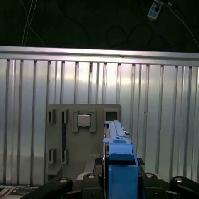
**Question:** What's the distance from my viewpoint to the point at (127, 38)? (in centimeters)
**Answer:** Approximately 127.9 cm

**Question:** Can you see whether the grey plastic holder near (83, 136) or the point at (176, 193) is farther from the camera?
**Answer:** The grey plastic holder near (83, 136)

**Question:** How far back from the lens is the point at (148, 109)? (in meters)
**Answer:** Approximately 0.456 m

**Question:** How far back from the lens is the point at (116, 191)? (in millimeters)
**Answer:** Approximately 111 mm

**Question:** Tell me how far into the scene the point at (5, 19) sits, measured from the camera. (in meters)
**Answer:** Approximately 1.341 m

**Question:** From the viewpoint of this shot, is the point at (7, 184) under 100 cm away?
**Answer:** Yes

